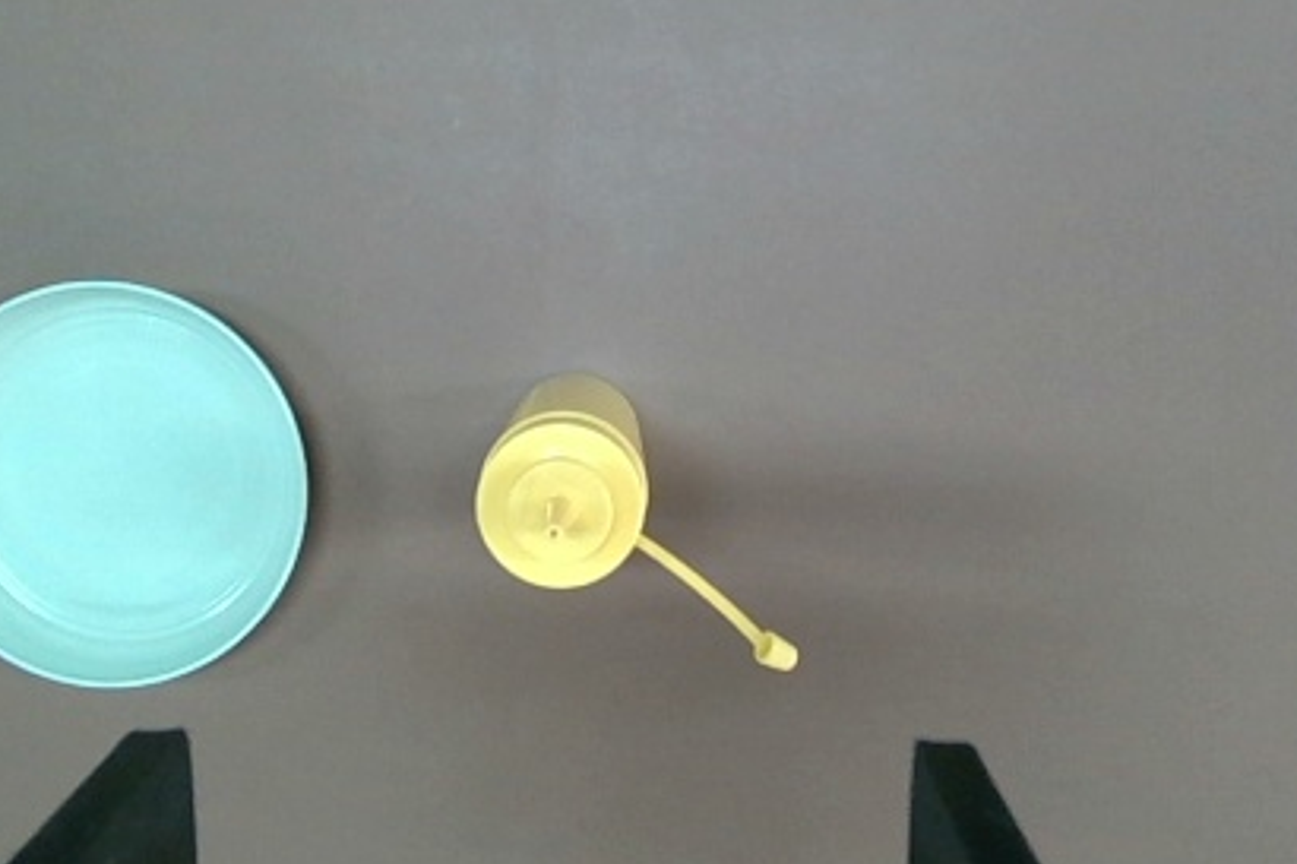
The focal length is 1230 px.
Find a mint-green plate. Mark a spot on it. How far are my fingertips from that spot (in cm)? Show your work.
Where the fingertips would meet: pixel (563, 770), depth ≈ 16.4 cm
Mint-green plate: pixel (105, 454), depth ≈ 60.2 cm
Ahead = object depth − fingertip depth = 60.2 − 16.4 = 43.8 cm
Right of the fingertips ≈ -25.4 cm
Down from the fingertips ≈ 0.4 cm
Distance = √(ahead² + right² + down²) = √(43.8² + (-25.4)² + 0.4²) = 50.6 cm
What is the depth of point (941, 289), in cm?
59.8
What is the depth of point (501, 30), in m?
0.593
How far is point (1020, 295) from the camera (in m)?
0.597
